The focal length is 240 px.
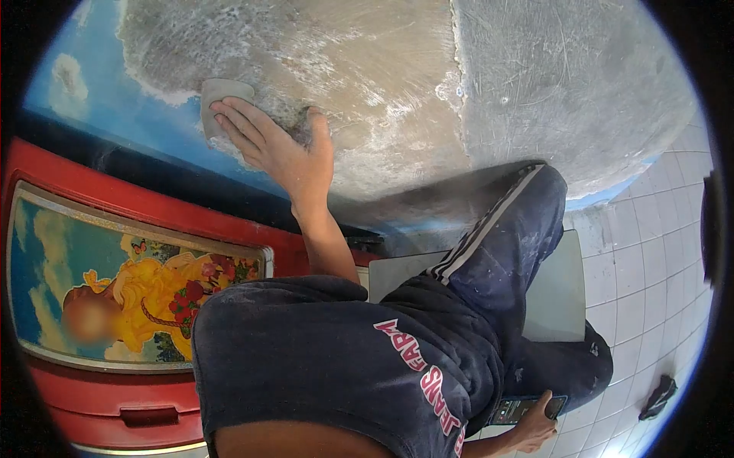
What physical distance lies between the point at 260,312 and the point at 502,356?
403mm

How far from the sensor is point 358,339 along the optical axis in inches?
8.40

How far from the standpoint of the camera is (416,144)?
34.3 cm

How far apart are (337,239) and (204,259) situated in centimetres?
22.7

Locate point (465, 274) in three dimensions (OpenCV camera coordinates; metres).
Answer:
(0.184, 0.078, 0.381)

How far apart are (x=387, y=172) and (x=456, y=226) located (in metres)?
0.547

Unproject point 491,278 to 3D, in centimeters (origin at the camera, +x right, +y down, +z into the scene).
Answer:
(23.0, 8.5, 36.3)

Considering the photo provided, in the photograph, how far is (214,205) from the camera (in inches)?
18.76

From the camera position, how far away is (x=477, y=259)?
374 millimetres

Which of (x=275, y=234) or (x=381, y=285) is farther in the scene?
(x=381, y=285)

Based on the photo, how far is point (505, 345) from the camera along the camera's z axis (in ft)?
1.109

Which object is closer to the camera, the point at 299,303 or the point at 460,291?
the point at 299,303

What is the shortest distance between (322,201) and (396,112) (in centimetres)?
14.6

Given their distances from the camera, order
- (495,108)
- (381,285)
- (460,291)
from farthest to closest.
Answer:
1. (381,285)
2. (460,291)
3. (495,108)

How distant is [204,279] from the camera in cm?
31.8

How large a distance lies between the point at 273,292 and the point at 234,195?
1.203ft

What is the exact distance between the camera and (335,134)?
311 millimetres

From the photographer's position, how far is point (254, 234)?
0.411 meters

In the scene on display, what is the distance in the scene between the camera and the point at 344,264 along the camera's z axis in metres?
0.350

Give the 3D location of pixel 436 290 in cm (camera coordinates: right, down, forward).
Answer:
(13.7, 10.8, 40.2)

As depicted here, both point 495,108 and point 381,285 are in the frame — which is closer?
point 495,108

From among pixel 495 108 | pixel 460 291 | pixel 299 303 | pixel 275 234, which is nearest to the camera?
pixel 299 303

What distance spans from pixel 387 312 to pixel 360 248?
537mm
